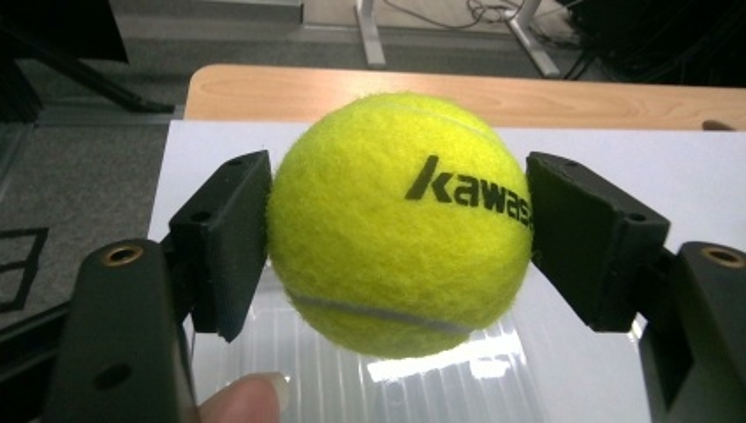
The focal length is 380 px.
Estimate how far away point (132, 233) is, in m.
0.931
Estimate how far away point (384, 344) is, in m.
0.076
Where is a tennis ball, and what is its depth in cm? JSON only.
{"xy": [400, 226], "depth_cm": 6.4}
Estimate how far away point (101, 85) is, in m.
1.066
